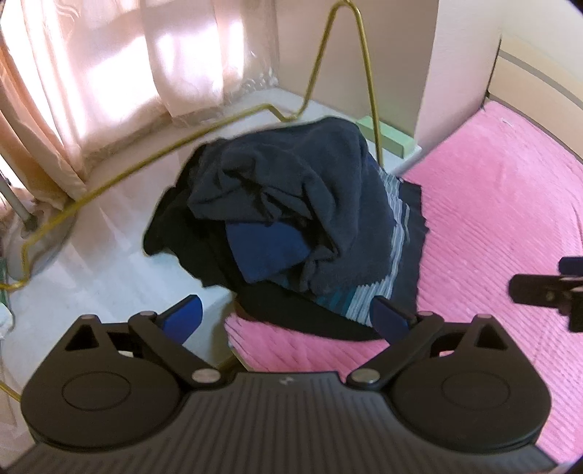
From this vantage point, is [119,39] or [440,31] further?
[119,39]

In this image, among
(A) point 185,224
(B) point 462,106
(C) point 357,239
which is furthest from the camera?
(B) point 462,106

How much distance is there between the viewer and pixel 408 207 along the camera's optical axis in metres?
0.633

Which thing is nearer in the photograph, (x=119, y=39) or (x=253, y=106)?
(x=119, y=39)

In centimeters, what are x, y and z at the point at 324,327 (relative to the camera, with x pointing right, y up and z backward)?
(6.8, -17.7, -48.2)

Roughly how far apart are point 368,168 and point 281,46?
0.965 metres

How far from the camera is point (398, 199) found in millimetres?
628

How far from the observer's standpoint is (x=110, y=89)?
822 mm

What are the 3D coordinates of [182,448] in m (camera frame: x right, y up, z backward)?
(-0.021, -0.042, -0.037)

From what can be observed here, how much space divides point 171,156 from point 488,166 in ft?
3.908

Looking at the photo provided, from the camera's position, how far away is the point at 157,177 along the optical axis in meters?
0.788

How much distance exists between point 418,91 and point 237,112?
74.8 cm

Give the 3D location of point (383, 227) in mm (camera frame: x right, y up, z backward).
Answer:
(185, 9, -508)

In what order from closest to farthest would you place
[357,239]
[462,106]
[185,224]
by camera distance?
[357,239] → [185,224] → [462,106]

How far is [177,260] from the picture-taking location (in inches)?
23.19

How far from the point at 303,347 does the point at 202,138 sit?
80.9 cm

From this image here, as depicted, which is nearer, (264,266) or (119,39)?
(264,266)

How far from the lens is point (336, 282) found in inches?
19.01

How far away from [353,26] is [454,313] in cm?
90.0

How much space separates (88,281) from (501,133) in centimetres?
182.9

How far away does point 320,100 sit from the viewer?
3.450ft

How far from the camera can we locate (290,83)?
118.1 cm

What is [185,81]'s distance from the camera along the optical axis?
988 mm
